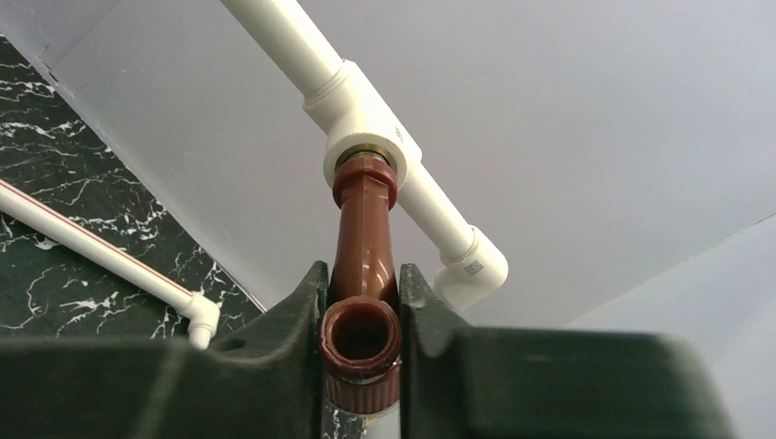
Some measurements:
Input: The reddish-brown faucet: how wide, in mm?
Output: 20 millimetres wide.
